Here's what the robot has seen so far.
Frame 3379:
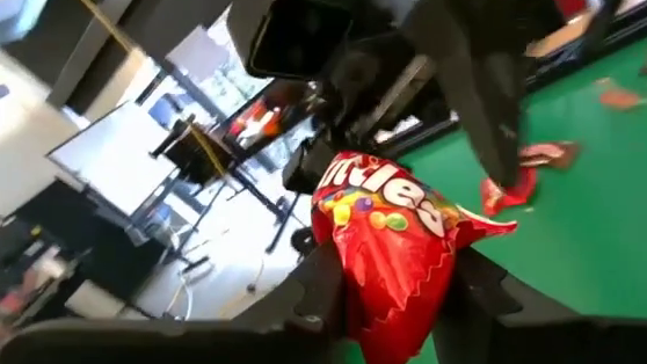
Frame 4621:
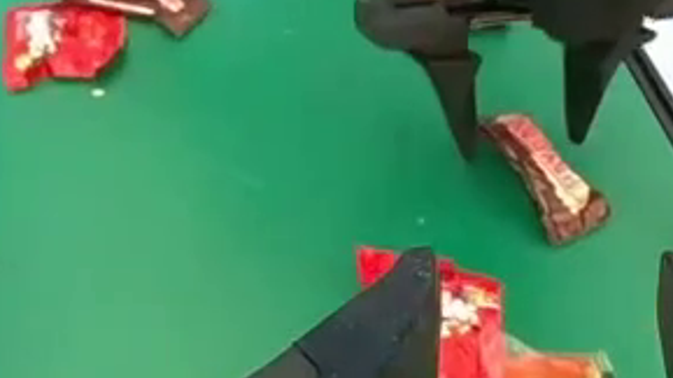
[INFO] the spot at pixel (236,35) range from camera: 1.7 feet.
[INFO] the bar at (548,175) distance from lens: 1.3 feet.
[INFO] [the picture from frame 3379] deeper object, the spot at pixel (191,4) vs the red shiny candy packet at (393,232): The spot at pixel (191,4).
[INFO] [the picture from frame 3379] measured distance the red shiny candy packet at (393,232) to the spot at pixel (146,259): 14.8 feet.
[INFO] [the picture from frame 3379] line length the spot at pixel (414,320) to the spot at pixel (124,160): 13.7 feet.
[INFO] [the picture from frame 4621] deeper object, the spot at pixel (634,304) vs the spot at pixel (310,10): The spot at pixel (310,10).
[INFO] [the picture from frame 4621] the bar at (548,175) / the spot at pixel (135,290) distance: 0.7 feet.
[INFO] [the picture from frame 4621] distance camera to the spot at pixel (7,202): 1.4 feet.
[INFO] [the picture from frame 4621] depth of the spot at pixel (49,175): 1.4 feet.
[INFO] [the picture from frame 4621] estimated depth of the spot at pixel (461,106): 1.3 feet.
